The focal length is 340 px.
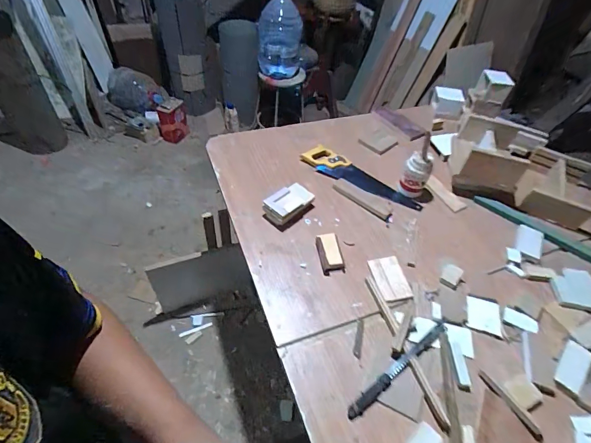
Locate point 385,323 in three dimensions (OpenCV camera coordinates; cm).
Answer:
(20.3, 22.9, 77.1)

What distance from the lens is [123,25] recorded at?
2042 millimetres

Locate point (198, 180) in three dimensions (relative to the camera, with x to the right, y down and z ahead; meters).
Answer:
(-0.552, -0.231, 1.941)

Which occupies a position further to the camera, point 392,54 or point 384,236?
point 392,54

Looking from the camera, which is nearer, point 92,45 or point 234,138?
point 234,138

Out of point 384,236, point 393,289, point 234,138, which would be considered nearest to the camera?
point 393,289

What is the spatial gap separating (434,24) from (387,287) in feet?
6.51

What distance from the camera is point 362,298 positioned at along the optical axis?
32.22 inches

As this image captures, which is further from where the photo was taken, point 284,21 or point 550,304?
point 284,21

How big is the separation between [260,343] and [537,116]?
233.8 cm

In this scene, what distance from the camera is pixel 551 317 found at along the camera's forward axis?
2.675 ft

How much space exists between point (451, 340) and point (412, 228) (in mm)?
330

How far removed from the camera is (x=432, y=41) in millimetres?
2223

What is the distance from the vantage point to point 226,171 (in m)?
1.01

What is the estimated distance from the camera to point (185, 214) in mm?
1867

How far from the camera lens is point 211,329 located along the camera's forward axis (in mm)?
1478

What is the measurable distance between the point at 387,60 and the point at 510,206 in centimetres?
182.9

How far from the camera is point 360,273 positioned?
86.4cm

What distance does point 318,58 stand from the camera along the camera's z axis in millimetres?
2274

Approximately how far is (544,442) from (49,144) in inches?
102.77

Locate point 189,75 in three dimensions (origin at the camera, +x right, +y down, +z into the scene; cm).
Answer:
(-66.2, -91.5, 213.3)

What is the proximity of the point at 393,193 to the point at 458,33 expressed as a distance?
64.28 inches

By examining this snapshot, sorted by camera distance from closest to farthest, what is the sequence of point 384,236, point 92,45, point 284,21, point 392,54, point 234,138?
point 384,236 < point 234,138 < point 284,21 < point 92,45 < point 392,54
